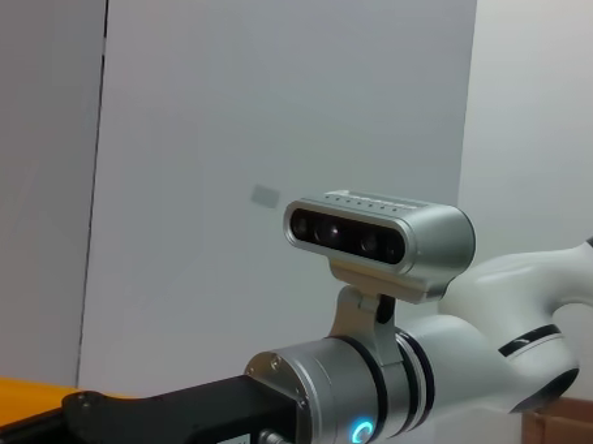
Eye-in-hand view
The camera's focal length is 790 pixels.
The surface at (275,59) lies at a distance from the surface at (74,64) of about 20.9 centimeters.
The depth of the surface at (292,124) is 85.0 centimeters.
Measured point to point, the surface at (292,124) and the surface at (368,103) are 8.3 centimeters apart.
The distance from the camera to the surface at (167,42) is 87.3 centimeters.
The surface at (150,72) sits 87.7 centimeters from the camera.
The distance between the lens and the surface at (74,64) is 82.0 centimeters.
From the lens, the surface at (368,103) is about 83.6 centimeters away.
